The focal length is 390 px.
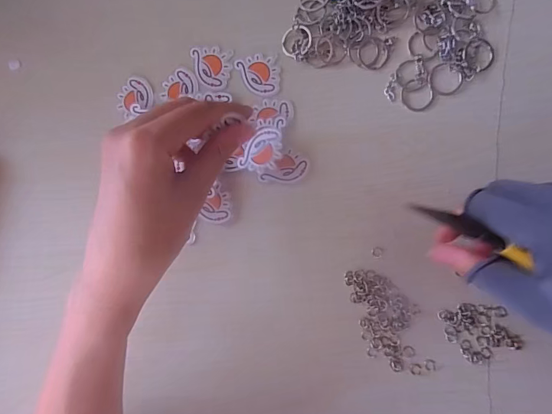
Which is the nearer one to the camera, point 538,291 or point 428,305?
point 538,291

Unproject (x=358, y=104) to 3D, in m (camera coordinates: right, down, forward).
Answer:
(0.063, -0.078, 0.296)

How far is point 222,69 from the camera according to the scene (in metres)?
0.305

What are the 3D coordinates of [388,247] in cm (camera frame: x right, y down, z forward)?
(8.3, 3.0, 28.9)

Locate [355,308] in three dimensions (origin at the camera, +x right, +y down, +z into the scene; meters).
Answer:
(0.058, 0.075, 0.288)

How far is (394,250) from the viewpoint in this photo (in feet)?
0.947

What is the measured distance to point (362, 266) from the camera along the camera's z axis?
29.1 cm

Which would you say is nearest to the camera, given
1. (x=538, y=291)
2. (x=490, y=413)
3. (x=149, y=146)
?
(x=149, y=146)

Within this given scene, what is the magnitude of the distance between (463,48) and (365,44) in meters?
0.072

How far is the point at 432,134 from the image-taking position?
293 millimetres

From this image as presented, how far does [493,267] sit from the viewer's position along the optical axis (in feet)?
0.734

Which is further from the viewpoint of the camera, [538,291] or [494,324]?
[494,324]

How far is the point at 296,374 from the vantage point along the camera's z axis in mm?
296

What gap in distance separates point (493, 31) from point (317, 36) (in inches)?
5.17

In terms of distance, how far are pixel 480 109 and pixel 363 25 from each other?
108 mm

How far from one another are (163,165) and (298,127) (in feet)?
0.442

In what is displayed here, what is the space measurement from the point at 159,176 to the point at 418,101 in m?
0.205

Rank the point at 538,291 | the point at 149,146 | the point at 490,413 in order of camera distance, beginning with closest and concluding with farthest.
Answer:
the point at 149,146 → the point at 538,291 → the point at 490,413

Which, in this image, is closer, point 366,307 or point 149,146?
point 149,146

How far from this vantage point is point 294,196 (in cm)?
29.4

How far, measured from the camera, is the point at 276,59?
303 millimetres

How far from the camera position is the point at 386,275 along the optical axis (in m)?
0.289

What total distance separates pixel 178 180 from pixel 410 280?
7.24 inches
